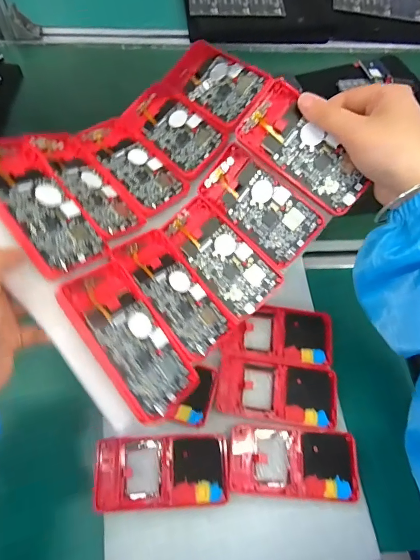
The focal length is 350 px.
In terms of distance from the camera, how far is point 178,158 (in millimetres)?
374

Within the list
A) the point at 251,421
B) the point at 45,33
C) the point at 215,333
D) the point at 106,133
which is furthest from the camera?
the point at 45,33

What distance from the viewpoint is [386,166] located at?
277mm

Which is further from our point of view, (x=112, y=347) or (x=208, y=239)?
(x=208, y=239)

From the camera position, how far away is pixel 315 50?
2.206ft

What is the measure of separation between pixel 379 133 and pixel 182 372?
0.240 meters

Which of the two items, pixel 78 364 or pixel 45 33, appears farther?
pixel 45 33

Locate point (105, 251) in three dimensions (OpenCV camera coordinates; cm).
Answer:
(-8.8, -2.4, 29.7)

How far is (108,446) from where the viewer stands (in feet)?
1.082

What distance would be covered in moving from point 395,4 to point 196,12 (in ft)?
1.234

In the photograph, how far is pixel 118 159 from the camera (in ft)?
1.233

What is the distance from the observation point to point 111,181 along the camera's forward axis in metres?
0.358

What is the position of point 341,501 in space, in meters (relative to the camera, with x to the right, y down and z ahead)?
(0.123, 0.207, 0.327)

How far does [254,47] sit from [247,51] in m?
0.015

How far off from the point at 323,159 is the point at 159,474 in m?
0.326

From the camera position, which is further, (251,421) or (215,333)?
(251,421)

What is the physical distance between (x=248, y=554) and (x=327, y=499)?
0.289ft

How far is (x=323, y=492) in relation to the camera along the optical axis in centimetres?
33.0

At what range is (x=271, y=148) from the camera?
1.056ft

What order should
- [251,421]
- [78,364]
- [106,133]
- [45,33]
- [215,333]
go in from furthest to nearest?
[45,33]
[106,133]
[251,421]
[215,333]
[78,364]

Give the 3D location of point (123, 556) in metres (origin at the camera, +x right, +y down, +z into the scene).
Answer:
(-0.076, 0.242, 0.300)

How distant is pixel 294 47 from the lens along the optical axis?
66.5cm

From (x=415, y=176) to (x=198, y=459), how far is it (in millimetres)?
303
